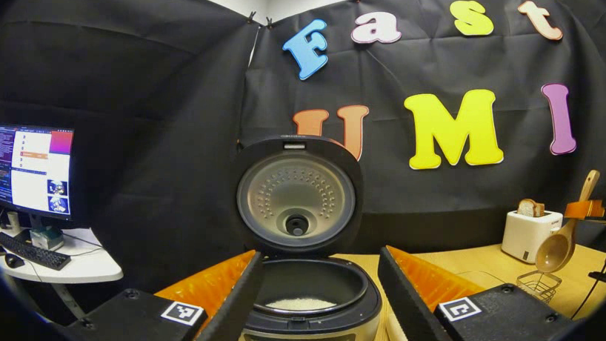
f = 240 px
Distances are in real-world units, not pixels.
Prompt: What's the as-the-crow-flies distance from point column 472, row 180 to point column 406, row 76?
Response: 0.469 metres

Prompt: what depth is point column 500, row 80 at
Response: 0.529 metres

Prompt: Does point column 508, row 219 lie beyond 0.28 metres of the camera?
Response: yes

